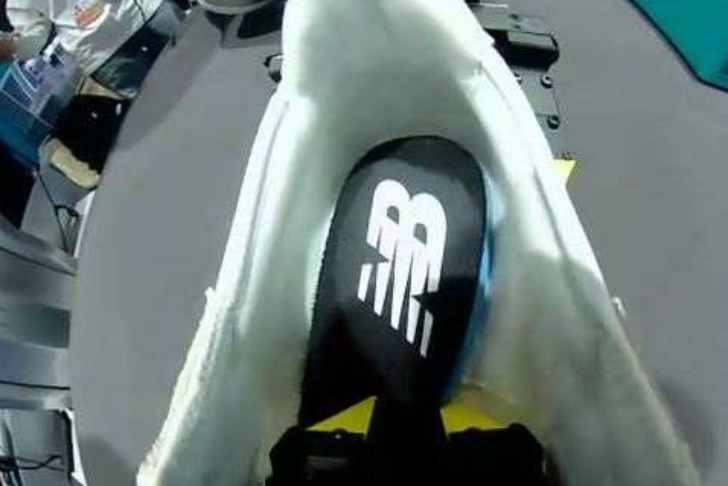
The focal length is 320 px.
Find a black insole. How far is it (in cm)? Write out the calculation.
Position in the image: (407, 236)
Edges: (321, 272), (476, 300)
Span in the image = sqrt((476 - 321)**2 + (300 - 272)**2) = 158 px
Real span ~ 5.4 cm
Depth = focal length * real span / span in the image = 320 * 5.4 / 158 = 10.9 cm
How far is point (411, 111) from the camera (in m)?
0.097
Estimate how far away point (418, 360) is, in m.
0.102
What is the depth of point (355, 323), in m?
0.108
